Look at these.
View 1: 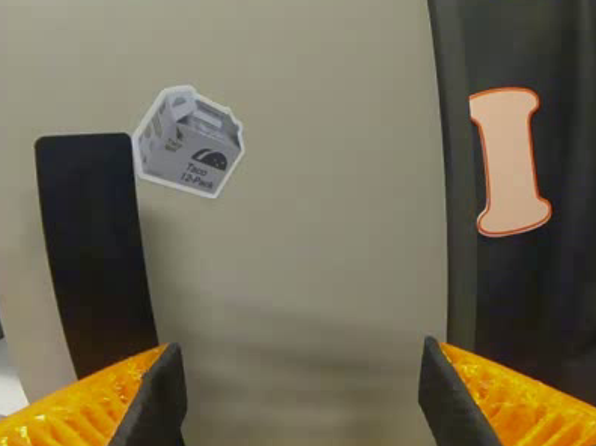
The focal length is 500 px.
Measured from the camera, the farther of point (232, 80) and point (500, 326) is point (500, 326).
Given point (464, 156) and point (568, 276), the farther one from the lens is point (568, 276).
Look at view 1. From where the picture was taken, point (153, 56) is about 25.7 cm away.
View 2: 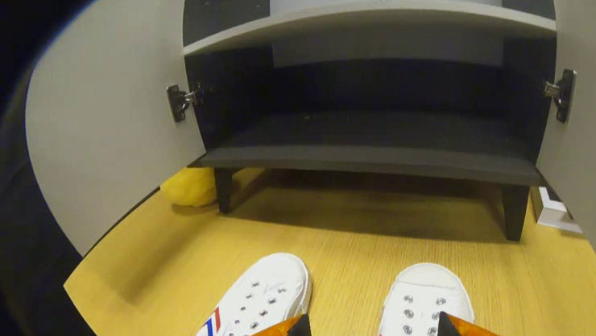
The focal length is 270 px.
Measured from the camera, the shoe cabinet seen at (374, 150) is 28.1 cm away.
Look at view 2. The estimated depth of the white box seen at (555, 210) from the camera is 22.9 cm.
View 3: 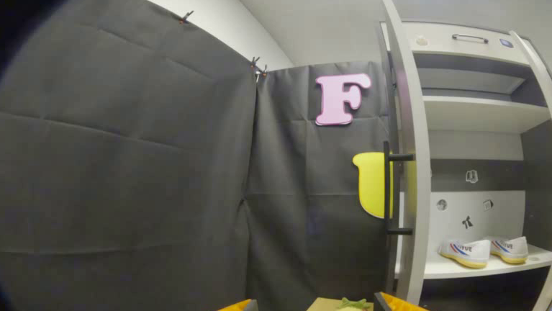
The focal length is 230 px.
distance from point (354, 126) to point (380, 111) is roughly 16.6 cm
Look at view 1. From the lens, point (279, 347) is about 30.5 cm away.
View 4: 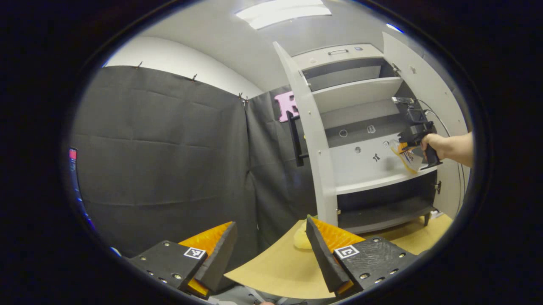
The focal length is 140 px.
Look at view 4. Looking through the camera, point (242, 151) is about 64.8 cm away.
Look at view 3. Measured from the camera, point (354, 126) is 112.6 cm away.
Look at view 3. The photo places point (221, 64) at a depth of 118.2 cm.
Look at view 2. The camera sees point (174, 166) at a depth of 32.2 cm.
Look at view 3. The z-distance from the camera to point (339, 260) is 96.8 cm.
